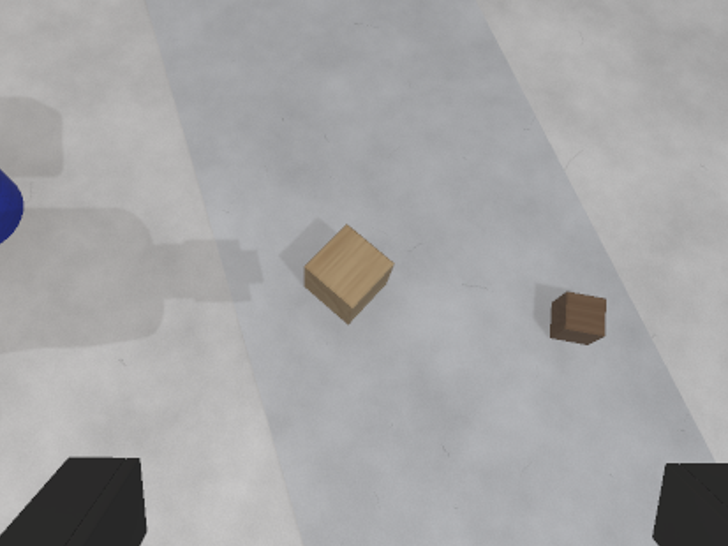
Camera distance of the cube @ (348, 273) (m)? 0.275 meters.
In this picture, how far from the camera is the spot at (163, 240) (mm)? 309 millimeters.
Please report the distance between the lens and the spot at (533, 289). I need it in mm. 318 millimeters.
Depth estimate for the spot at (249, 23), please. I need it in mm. 366 millimeters.
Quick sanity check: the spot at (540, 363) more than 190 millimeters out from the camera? Yes.
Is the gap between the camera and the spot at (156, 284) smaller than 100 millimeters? No.
